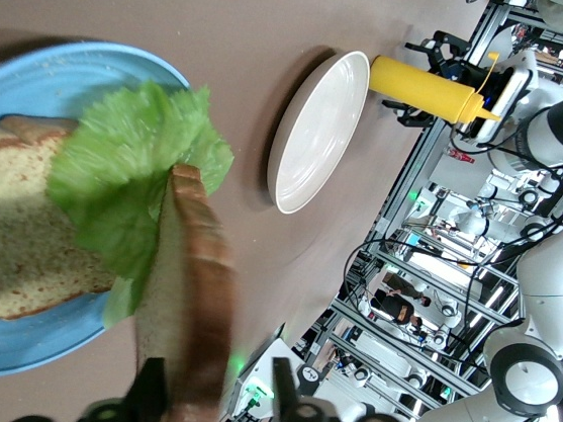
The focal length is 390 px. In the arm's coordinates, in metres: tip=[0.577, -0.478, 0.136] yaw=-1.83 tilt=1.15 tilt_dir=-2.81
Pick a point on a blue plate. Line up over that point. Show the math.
Blue plate: at (54, 81)
Where the gripper would land: (148, 321)
Offset right in the picture: about 0.047 m, ignoring height (the point only appears left of the landing spot because of the viewpoint)
Offset up in the picture: about 0.063 m
Picture right, in the arm's axes = (cos(yaw), sin(yaw)) = (cos(-1.83), sin(-1.83)) = (-0.256, -0.967)
Picture up, in the arm's axes = (-sin(yaw), cos(yaw)) = (0.967, -0.256)
Move = offset right * picture right + offset up * picture up = 0.047 * (-0.256, -0.967) + 0.063 * (0.967, -0.256) = (0.049, -0.062) m
Target = tip + move = (0.577, -0.478) + (0.049, -0.062) = (0.626, -0.540) m
Distance to move = sqrt(0.049^2 + (-0.062)^2) = 0.079 m
Lined up to begin with (within 0.02 m)? 0.079 >= 0.02, so no
